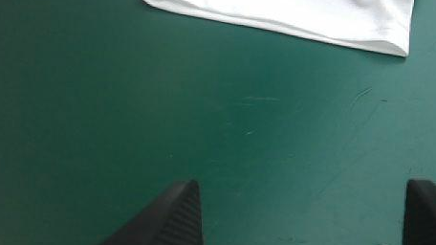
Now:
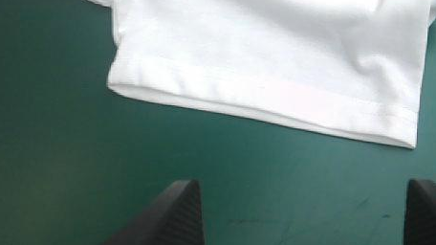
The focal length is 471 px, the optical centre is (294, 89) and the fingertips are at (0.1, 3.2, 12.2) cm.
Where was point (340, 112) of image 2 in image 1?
[344, 28]
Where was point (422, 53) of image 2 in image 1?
out of view
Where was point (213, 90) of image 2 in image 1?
[233, 8]
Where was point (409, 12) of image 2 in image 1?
out of view
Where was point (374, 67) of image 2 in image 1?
out of view
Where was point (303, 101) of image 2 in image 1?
[312, 20]
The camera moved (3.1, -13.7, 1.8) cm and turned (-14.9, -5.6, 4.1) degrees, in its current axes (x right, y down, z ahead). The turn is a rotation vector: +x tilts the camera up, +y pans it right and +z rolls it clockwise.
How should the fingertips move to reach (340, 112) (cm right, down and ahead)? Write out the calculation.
Same point in image 1: (344, 28)
Lens distortion: small
Corrected for the turn = (344, 28) rotated by (14.9, 5.6, -4.1) degrees = (387, -112)
Shift in y = -112 - 112 = -224 px
Pixels from centre = -112 - 89 = -201 px
Depth = (focal length * move down - pixels from centre * move ahead) / shift = (471 * (-13.7) - (-201) * 1.8) / (-224) = (-6452.7 - (-361.8)) / (-224) = -6090.9 / (-224) = 27.2 cm
Right of the camera = (x - centre x) * depth / focal length = (340 - 294) * 27.2 / 471 = 2.7 cm
Down from the camera = (y - centre y) * depth / focal length = (112 - 89) * 27.2 / 471 = 1.3 cm
From the fingertips = (right, down, depth) - fingertips = (2.7, 1.3, 27.2) - (0.1, 3.2, 12.2) = (2.6, -1.9, 15.0) cm
Would the fingertips close on that exact spot? no
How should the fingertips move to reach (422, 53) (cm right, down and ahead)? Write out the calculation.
Same point in image 1: out of view, so can't triangulate
Depth ~ 27.5 cm
Right of the camera = (x - centre x) * depth / focal length = (422 - 294) * 27.5 / 471 = 7.5 cm
Down from the camera = (y - centre y) * depth / focal length = (53 - 89) * 27.5 / 471 = -2.1 cm
From the fingertips = (right, down, depth) - fingertips = (7.5, -2.1, 27.5) - (0.1, 3.2, 12.2) = (7.4, -5.3, 15.3) cm
Would the fingertips close on that exact spot? no
